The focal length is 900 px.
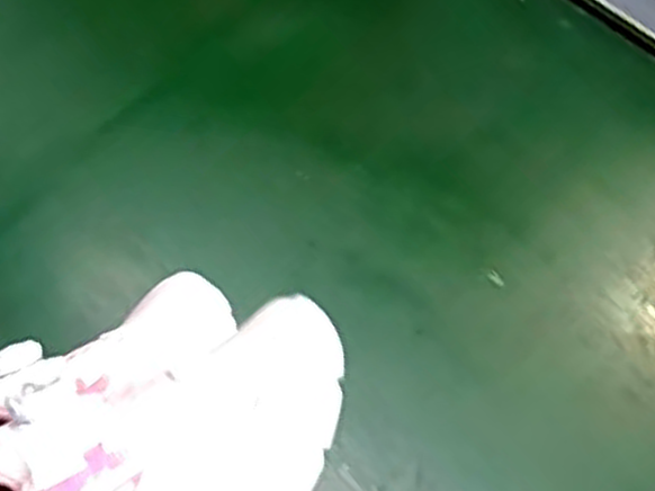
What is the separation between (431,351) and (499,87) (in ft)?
0.755

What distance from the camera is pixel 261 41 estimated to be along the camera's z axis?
761 mm

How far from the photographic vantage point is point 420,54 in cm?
76.6

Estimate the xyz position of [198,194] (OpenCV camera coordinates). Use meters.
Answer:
(-0.103, -0.041, 0.713)

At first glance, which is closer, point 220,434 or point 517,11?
point 220,434

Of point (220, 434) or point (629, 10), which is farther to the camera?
point (629, 10)

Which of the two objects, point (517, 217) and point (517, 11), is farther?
point (517, 11)

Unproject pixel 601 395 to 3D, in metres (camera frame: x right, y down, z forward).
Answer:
(0.188, 0.102, 0.695)

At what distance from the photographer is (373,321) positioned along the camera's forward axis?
686 mm

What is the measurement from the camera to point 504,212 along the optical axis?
721mm

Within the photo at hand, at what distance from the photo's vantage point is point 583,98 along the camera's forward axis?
2.539 feet

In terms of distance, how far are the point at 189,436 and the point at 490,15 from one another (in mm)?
549

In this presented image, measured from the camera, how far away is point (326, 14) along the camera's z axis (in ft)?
2.542

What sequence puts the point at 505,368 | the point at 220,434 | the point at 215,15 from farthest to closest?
the point at 215,15 → the point at 505,368 → the point at 220,434

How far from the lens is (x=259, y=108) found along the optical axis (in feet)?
2.431

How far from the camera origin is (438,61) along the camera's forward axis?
2.512 feet

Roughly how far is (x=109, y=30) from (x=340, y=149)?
0.228 metres

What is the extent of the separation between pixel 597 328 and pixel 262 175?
0.268 meters

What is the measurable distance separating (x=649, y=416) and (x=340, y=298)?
227mm

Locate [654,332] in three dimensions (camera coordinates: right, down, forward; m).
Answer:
(0.230, 0.059, 0.711)

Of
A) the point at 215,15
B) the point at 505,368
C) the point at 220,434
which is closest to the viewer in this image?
the point at 220,434

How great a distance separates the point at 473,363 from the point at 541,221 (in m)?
0.123

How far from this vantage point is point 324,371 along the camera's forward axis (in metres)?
0.365
